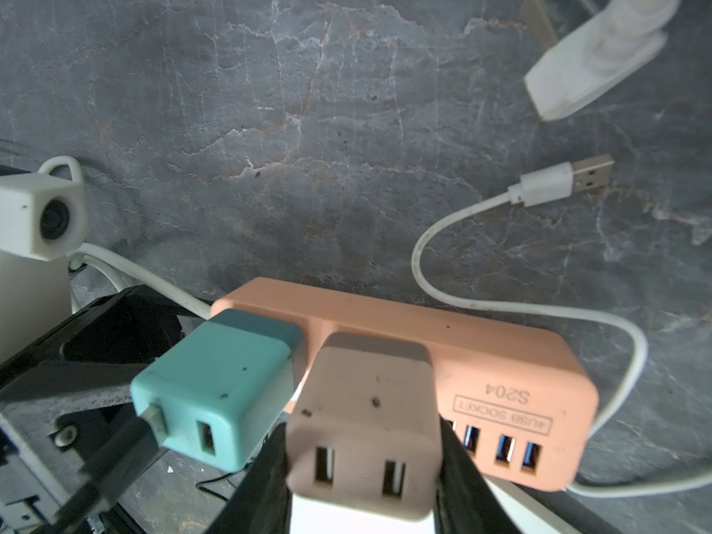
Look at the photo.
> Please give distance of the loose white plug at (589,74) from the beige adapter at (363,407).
10.2 centimeters.
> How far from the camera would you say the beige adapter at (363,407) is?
8.0 centimeters.
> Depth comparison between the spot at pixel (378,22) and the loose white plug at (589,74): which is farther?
The spot at pixel (378,22).
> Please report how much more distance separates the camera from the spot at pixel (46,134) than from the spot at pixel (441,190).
13.8 centimeters.
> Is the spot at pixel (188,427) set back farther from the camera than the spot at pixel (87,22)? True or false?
False.
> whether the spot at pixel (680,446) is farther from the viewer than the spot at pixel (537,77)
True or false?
True.
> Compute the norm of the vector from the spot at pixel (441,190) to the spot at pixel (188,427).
12.7 centimeters.
